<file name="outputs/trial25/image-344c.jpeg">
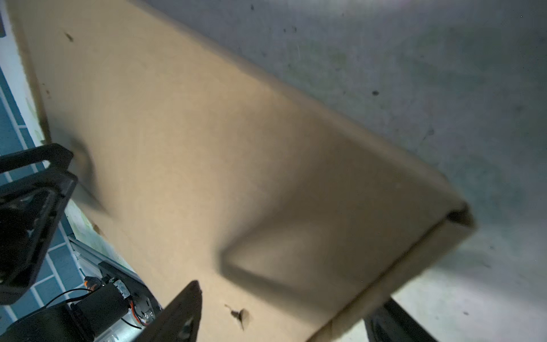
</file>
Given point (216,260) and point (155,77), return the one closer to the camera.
point (155,77)
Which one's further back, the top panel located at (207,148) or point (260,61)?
point (260,61)
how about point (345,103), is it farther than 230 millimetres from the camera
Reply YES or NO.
NO
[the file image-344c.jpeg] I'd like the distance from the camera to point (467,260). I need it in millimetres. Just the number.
92
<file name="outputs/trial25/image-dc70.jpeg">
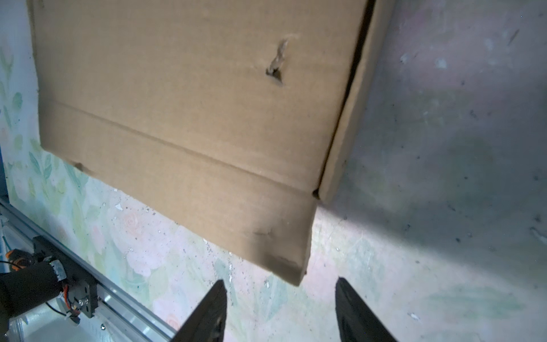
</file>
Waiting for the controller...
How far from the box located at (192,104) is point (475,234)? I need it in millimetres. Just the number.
173
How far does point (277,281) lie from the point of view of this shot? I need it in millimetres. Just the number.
171
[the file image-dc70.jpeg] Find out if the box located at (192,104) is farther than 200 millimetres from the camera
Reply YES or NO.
NO
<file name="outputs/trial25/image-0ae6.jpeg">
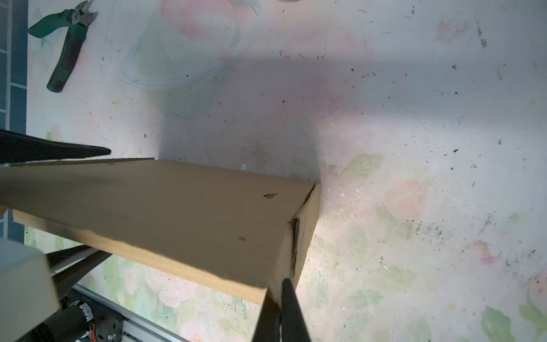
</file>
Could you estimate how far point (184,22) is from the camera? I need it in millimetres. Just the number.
317
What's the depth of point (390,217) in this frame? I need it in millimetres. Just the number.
244
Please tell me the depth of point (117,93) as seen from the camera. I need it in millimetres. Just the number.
367
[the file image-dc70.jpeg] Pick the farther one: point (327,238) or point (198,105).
point (327,238)
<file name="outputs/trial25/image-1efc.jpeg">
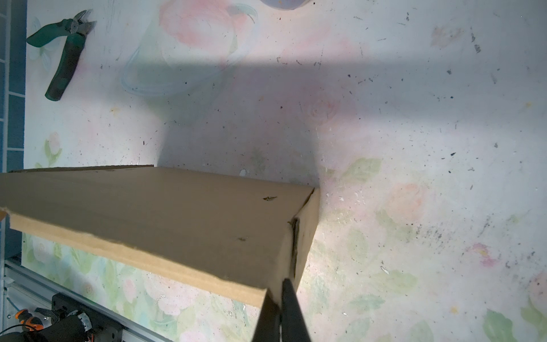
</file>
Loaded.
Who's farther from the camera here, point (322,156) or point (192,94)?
point (192,94)
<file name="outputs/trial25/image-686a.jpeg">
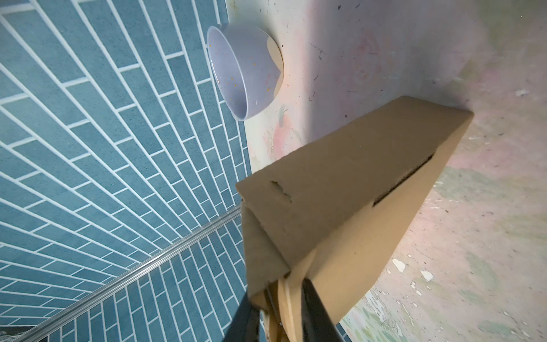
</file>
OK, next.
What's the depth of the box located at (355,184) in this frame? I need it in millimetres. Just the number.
96
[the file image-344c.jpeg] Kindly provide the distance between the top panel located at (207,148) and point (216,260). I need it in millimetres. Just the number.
61
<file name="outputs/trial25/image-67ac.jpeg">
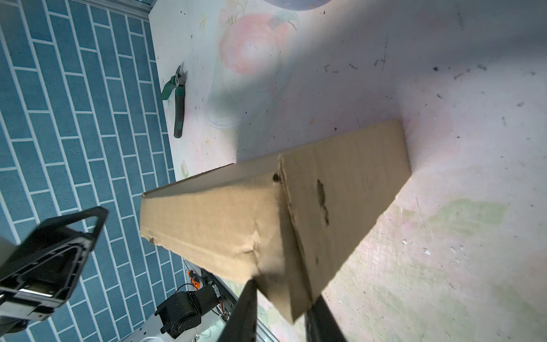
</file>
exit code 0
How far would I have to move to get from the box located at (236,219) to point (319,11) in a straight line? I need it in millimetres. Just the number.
235
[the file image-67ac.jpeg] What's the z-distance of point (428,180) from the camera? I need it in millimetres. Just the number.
173
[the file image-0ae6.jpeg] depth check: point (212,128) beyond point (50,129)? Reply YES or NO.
NO
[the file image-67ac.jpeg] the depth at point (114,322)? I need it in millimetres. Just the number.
682
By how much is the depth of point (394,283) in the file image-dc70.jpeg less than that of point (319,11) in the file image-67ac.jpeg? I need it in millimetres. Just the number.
81
